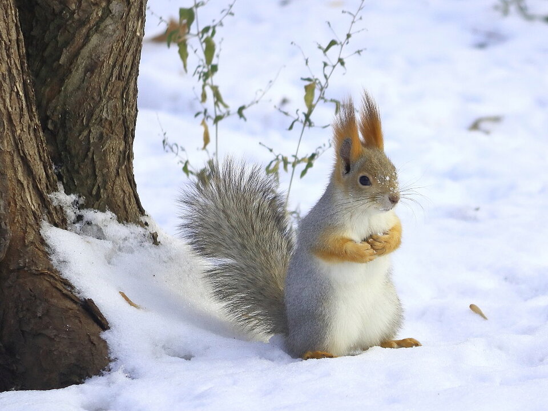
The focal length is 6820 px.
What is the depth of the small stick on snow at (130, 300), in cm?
652.9
